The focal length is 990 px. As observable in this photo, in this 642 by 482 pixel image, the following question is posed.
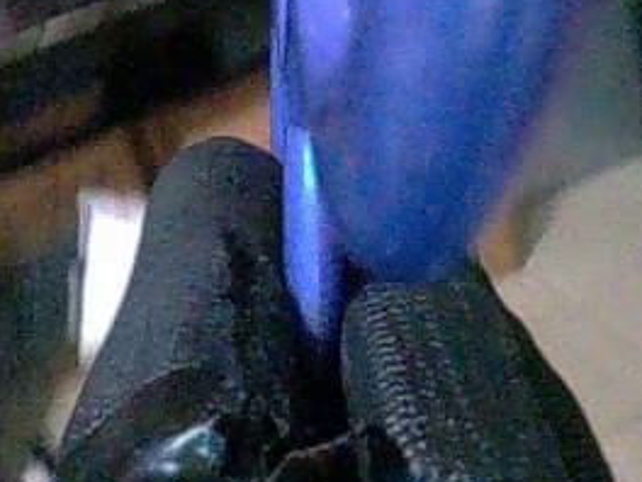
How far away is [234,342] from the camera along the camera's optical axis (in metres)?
0.069

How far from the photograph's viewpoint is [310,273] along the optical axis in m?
0.075

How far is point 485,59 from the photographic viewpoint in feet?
0.224

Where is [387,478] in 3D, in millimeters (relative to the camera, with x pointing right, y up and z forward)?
(4, -15, 64)

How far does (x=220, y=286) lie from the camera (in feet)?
0.240

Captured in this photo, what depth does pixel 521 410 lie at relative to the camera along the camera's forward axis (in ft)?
0.219

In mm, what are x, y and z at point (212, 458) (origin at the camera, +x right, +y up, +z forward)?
(-7, -13, 63)

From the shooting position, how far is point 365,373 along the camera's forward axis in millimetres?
68

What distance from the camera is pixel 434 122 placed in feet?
0.216

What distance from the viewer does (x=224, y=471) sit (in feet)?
0.206

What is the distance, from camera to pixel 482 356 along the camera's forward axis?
0.069 m
